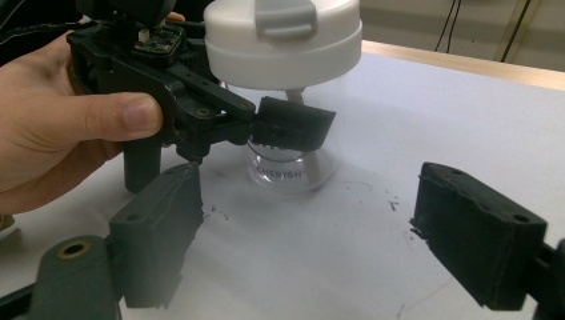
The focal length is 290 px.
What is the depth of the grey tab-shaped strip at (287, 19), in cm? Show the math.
Physical size ≈ 2.4 cm
Opposite edges: (256, 19), (316, 19)
Size in pixels = 316 - 256 = 60 px
Depth = focal length × physical size / size in pixels = 290 × 2.4 / 60 = 11.6 cm
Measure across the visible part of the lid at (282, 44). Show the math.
Physical size ≈ 7.3 cm
Opposite edges: (207, 44), (360, 44)
Size in pixels = 360 - 207 = 153 px
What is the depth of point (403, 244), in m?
0.163
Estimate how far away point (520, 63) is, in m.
1.173
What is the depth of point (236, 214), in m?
0.190
